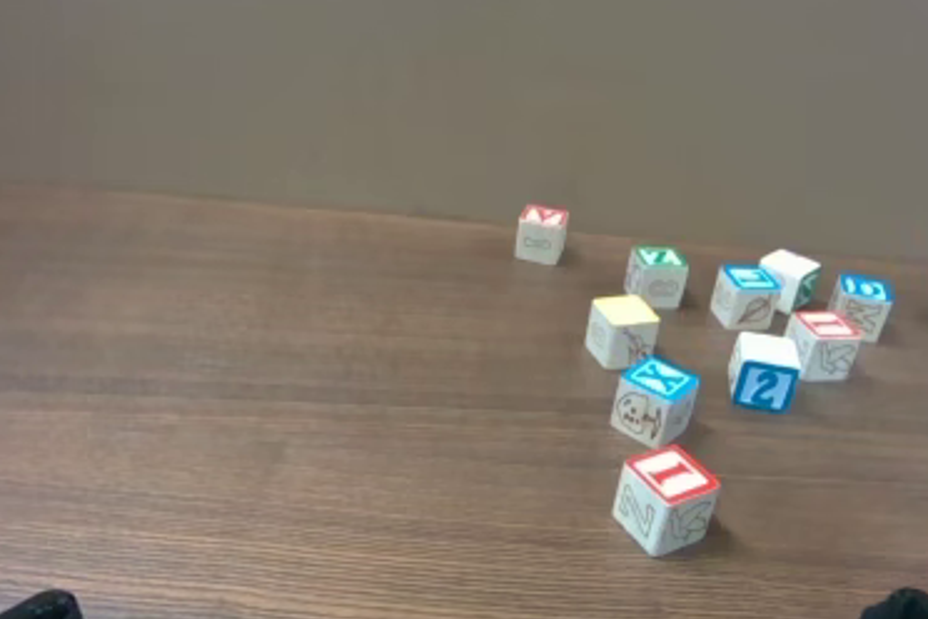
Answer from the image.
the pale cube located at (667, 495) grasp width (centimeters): 5
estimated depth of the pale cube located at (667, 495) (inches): 13
